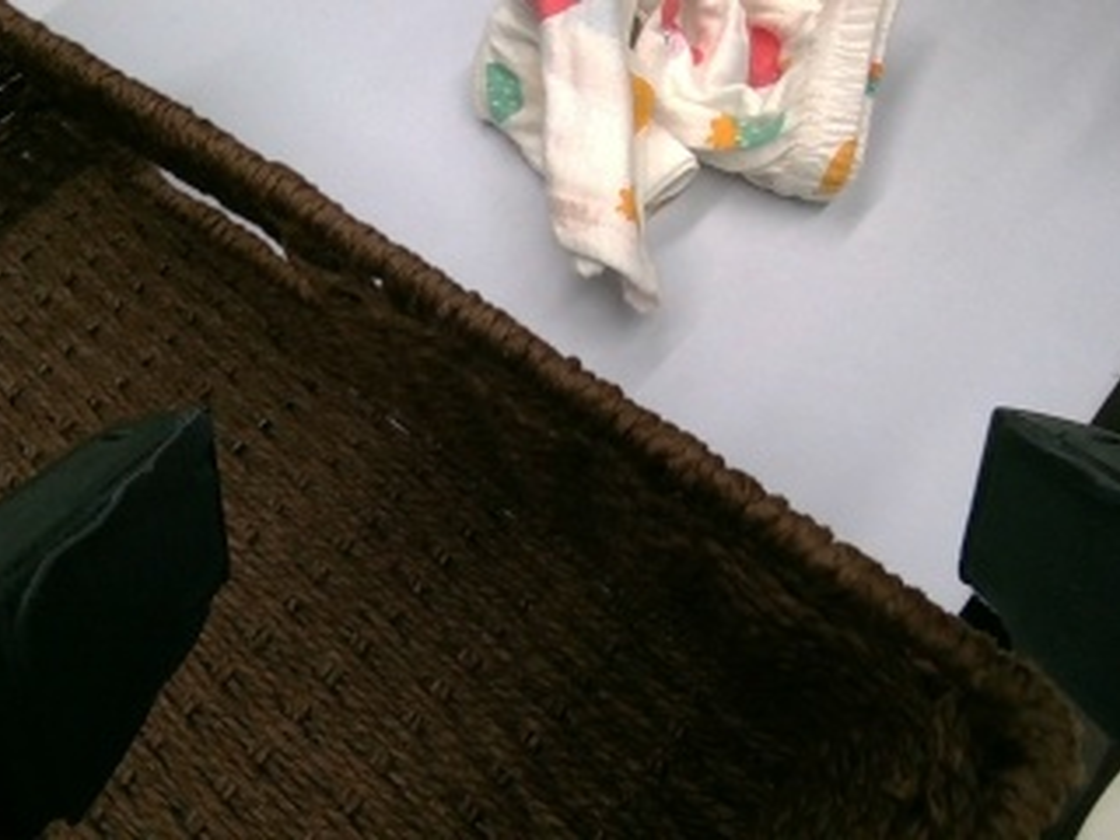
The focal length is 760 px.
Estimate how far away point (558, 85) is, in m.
0.23
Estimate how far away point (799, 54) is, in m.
0.26
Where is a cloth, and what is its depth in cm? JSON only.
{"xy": [635, 89], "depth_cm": 24.6}
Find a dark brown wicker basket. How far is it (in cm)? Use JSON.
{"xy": [547, 642], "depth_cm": 21.0}
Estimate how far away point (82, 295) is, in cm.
27.5
